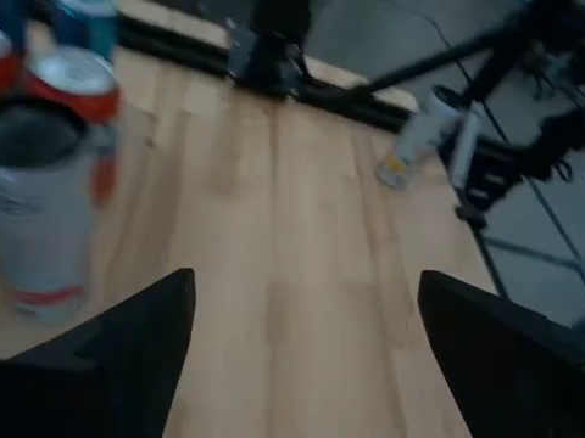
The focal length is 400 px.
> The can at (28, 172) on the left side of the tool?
Yes.
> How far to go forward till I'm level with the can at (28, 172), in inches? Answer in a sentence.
Moving straight along its axis, the tool tip reaches the level of the can at (28, 172) after 3.1 in.
